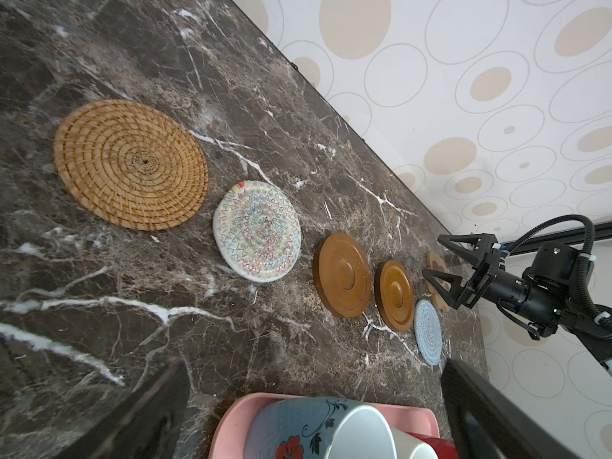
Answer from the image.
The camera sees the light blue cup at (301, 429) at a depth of 0.172 metres.
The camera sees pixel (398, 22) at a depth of 0.375 metres.
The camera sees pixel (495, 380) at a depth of 0.690 metres.
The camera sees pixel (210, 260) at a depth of 0.241 metres.
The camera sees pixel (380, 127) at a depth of 0.524 metres.
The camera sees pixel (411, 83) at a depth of 0.443 metres.
